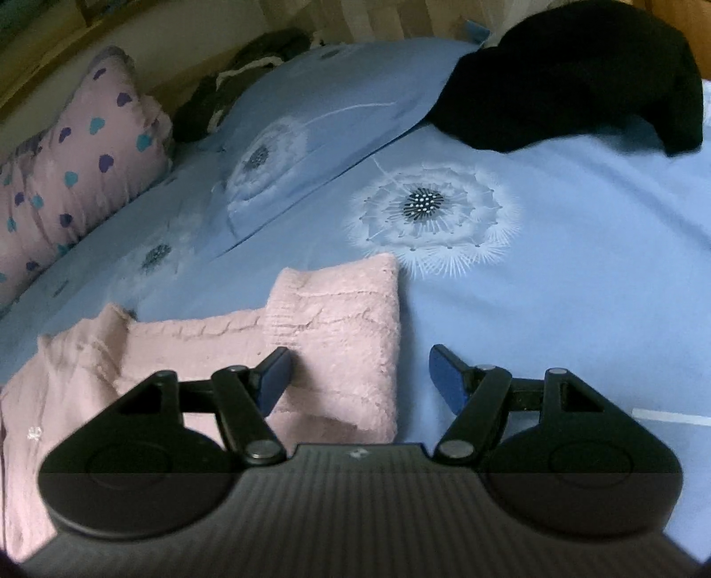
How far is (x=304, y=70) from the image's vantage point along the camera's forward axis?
52.5 centimetres

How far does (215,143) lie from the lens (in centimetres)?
68.8

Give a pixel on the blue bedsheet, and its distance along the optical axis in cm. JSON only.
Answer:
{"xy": [556, 276], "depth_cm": 15.4}

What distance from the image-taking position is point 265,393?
9.7 centimetres

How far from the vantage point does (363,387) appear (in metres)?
0.121

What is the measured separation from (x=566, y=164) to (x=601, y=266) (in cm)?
9.7

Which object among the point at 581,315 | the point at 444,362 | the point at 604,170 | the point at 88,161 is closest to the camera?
the point at 444,362

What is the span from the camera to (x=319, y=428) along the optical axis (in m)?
0.122

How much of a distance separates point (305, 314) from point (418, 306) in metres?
0.059

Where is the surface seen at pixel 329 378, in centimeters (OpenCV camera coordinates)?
(-1.3, 4.2, 13.0)

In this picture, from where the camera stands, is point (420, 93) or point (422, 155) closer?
point (422, 155)

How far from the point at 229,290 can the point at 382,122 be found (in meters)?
0.228

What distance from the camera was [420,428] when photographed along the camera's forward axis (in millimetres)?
123

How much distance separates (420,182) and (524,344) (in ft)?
0.531

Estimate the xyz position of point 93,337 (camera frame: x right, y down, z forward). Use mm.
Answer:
(-226, 53, 206)

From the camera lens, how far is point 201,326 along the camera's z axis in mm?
210

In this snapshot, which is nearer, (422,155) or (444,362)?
(444,362)

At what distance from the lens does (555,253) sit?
0.536 ft
